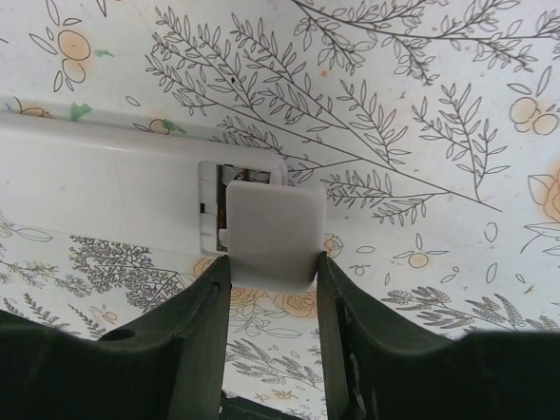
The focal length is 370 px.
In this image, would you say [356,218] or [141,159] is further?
[356,218]

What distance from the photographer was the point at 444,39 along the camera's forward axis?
4.92 inches

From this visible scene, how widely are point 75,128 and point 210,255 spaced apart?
7.8 cm

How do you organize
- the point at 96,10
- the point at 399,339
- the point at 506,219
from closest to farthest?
the point at 399,339 → the point at 96,10 → the point at 506,219

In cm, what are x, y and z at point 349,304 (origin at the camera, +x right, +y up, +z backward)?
(1.8, -2.4, -9.4)

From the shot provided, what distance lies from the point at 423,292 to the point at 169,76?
15.4cm

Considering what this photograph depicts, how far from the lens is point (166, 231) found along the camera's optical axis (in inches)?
6.49

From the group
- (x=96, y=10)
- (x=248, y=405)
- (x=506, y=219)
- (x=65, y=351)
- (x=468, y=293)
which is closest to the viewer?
(x=65, y=351)

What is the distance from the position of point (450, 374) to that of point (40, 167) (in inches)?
6.65

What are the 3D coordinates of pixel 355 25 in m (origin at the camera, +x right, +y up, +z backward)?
(0.025, 0.062, -0.127)

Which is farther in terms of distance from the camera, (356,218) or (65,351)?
(356,218)

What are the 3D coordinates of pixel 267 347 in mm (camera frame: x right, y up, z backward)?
(-8, -85, -229)

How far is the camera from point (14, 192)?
0.16 m

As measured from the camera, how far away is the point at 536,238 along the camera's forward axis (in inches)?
6.35

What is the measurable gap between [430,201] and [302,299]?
0.09 meters

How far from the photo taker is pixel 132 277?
21.1 centimetres

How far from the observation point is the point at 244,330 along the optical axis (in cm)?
22.4

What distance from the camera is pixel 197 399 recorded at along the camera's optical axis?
0.259 feet

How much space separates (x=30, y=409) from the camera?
32 millimetres

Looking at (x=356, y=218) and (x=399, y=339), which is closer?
(x=399, y=339)

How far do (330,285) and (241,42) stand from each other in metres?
0.09

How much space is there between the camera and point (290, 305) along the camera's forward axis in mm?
206

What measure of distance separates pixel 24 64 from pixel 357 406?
0.566ft
